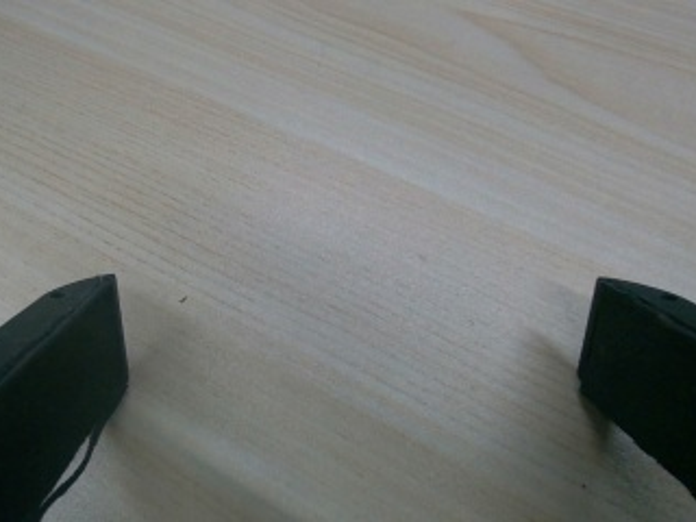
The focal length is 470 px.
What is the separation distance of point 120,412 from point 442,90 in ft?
0.388

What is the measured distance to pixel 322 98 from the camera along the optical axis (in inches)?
5.28

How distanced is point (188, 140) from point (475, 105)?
81mm

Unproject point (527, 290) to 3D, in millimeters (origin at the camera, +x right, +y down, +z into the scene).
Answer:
(41, 7, 112)

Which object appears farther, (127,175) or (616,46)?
(616,46)

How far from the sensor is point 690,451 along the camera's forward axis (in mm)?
70

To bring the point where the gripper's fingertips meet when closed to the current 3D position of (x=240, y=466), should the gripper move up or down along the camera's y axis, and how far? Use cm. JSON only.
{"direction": "down", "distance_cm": 3.4}

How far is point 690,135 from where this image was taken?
137mm

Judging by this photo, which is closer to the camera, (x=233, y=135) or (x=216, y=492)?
(x=216, y=492)

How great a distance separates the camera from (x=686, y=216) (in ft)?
0.410

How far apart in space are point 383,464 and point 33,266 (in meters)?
0.090

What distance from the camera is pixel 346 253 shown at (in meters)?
0.113

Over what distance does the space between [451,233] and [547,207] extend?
0.087 feet

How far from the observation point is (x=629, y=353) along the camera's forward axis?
0.079 metres

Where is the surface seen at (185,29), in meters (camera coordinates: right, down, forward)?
(-0.051, -0.073, 0.144)

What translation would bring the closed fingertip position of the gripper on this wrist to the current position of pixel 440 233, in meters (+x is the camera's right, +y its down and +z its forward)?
(0.023, -0.013, 0.005)

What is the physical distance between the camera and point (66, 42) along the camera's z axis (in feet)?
0.455

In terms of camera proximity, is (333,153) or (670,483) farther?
(333,153)

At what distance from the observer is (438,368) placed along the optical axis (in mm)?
102

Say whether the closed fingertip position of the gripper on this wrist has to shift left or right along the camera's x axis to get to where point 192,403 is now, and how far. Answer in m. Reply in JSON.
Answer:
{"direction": "left", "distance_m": 0.031}

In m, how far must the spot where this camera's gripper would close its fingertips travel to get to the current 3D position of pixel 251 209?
0.030

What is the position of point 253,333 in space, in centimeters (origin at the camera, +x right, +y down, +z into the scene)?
(-2.1, 1.6, 10.2)

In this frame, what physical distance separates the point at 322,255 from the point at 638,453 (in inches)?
2.99

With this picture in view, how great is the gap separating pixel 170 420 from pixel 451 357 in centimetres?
6.0

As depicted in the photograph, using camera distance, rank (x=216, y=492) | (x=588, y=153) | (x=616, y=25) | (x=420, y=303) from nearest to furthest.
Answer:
(x=216, y=492) → (x=420, y=303) → (x=588, y=153) → (x=616, y=25)

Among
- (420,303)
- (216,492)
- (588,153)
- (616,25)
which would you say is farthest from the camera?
(616,25)

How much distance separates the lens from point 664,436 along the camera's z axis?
0.242ft
